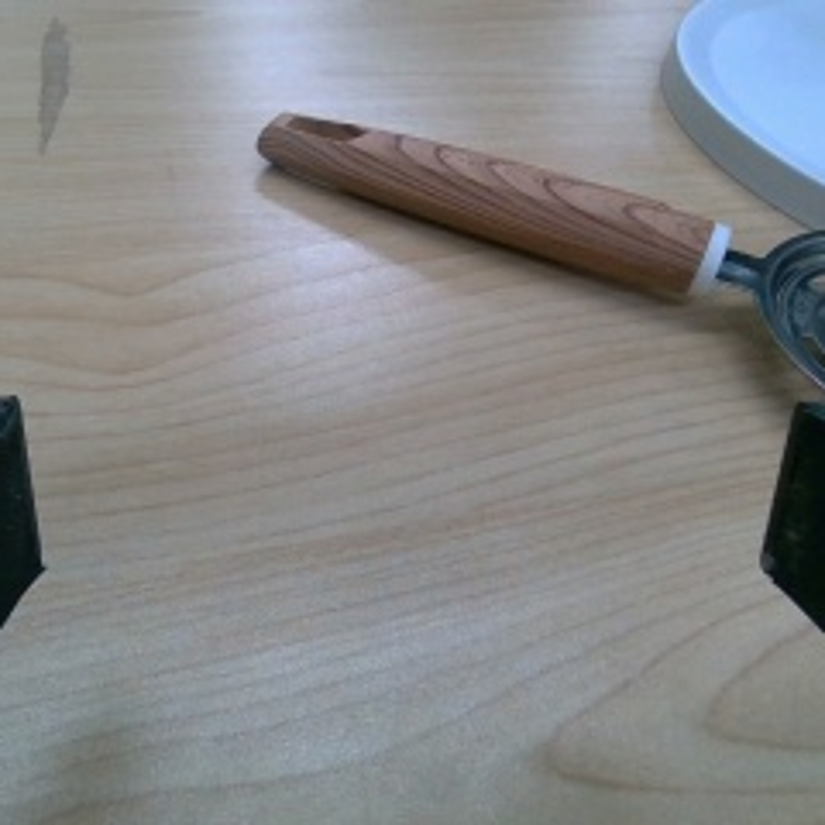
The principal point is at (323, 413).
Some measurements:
Input: Relative to the camera, what is the 3D location of the wooden handle? Give three values in centimetres along the axes x right, y down, z forward.
Output: (5.7, -4.6, 17.7)
